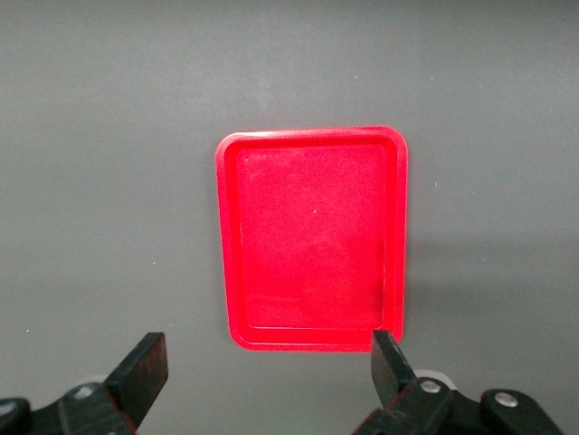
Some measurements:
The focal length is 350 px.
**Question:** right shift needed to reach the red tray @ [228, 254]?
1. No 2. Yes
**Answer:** 1.

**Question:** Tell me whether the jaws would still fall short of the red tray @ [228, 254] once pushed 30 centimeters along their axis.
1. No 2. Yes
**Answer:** 2.

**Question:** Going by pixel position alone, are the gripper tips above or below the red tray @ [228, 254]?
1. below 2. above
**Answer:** 1.

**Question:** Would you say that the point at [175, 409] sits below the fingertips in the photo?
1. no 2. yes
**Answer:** 2.

